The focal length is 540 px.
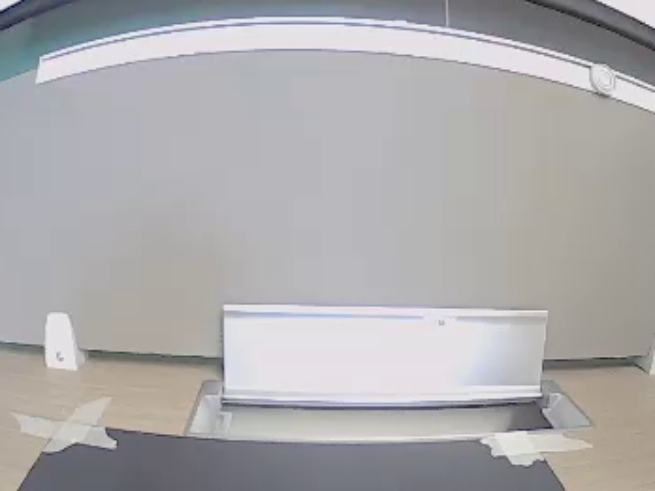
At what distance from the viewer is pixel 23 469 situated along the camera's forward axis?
28.9 cm

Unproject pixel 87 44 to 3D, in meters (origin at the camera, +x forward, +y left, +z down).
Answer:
(0.444, 0.258, -0.225)

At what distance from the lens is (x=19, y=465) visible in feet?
0.960

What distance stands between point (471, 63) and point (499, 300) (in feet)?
0.788

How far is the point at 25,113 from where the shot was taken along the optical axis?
17.79 inches

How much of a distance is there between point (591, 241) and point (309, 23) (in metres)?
0.362

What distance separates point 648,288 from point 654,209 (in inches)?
3.77

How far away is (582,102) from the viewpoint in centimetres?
47.0

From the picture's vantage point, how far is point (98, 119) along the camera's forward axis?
46.1cm

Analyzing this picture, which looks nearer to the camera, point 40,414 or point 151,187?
point 40,414

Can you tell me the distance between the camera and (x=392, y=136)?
47.7 cm

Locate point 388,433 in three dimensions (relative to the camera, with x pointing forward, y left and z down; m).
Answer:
(0.444, -0.052, 0.163)

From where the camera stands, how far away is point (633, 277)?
0.514 m

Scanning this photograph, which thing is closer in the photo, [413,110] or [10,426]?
[10,426]

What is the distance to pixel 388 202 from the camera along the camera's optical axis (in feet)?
1.606

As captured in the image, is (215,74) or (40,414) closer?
(40,414)

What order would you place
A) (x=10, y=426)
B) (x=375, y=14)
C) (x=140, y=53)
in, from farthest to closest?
(x=375, y=14)
(x=140, y=53)
(x=10, y=426)

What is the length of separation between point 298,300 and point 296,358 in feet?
0.180

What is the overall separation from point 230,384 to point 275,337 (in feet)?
0.211

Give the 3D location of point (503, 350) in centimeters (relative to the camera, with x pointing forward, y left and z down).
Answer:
(50.3, -17.4, 10.2)

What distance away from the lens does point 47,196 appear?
1.552 feet

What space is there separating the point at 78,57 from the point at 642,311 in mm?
699

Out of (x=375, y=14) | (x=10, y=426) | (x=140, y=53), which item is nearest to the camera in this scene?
(x=10, y=426)
